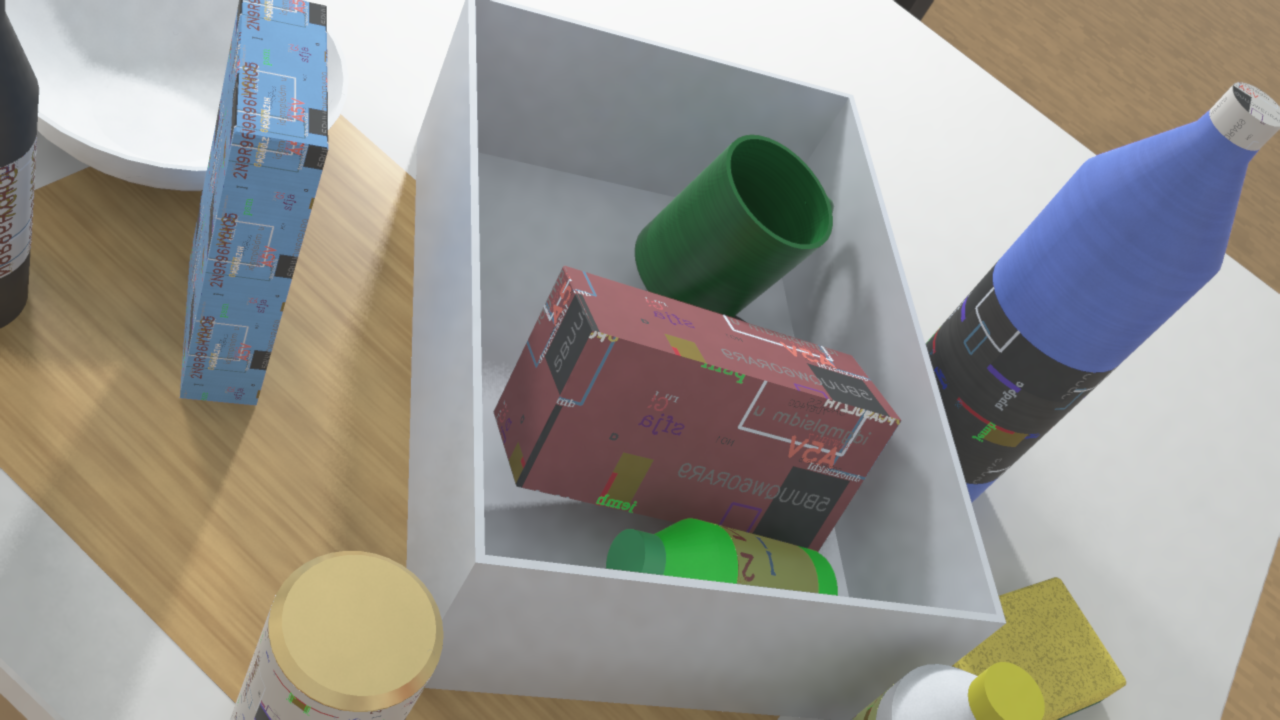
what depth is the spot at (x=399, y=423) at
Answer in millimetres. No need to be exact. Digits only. 697
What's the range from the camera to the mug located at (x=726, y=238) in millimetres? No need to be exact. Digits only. 727
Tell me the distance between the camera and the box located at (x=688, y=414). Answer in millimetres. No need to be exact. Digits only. 640
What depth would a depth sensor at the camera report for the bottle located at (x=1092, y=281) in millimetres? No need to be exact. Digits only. 657
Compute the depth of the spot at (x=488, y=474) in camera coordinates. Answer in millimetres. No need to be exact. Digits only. 695
